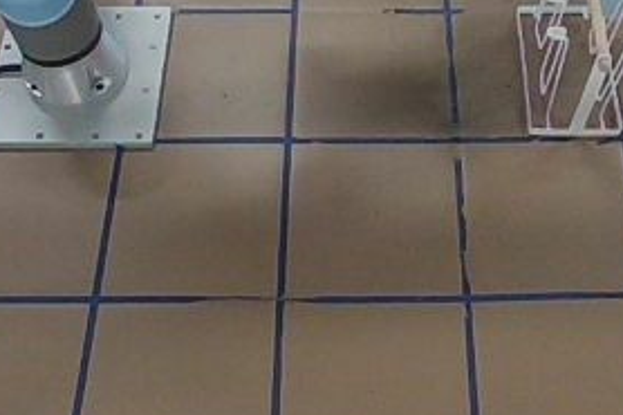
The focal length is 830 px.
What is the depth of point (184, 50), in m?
1.26
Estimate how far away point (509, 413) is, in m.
0.99
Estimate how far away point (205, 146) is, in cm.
118.1
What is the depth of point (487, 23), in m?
1.28
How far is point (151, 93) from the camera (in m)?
1.21
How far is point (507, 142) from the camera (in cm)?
117.8
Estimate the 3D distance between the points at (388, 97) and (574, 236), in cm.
33.5
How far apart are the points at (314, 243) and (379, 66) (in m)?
0.31
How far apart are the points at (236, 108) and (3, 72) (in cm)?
35.2
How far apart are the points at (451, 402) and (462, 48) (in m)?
0.54
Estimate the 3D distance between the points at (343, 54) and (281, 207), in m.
0.27
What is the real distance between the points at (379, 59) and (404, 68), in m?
0.04
